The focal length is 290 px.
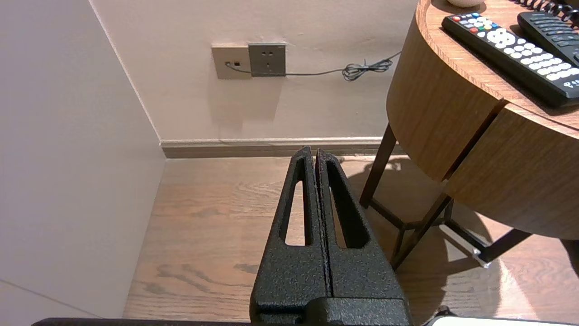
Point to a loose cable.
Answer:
(362, 70)

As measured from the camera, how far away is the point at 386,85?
2.784 feet

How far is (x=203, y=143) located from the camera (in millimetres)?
1046

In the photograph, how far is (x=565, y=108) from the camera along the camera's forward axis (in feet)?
0.950

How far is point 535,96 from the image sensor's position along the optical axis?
0.300 meters

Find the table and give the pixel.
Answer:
(434, 104)

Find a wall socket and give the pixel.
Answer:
(267, 59)
